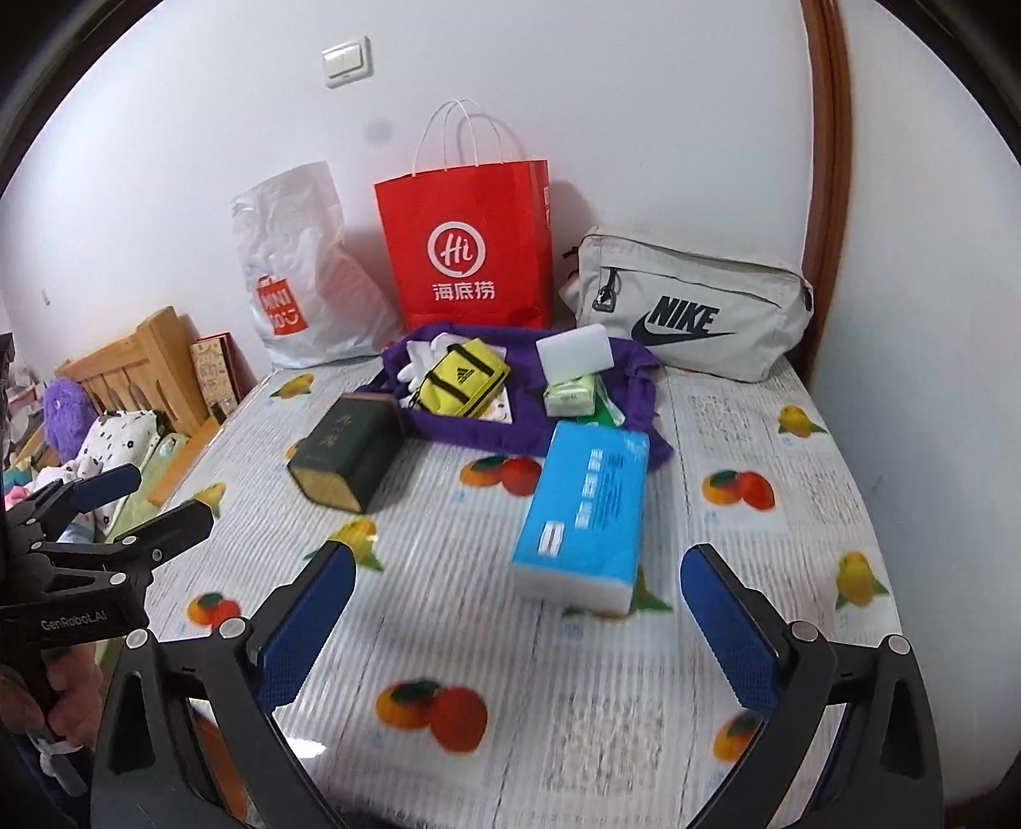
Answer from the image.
<question>Suppose a depth sensor read the blue tissue pack at pixel (579, 542) as exactly as far away as the white sponge block at pixel (568, 355), and the reading for the white sponge block at pixel (568, 355) was accurate. Was the reading for the blue tissue pack at pixel (579, 542) too high or too low?</question>
<answer>Too high.</answer>
<question>If the blue tissue pack at pixel (579, 542) were perfectly sharp in this shot, would any blur on the white sponge block at pixel (568, 355) come from it being in front of the focus or behind the focus?</question>
<answer>Behind the focus.</answer>
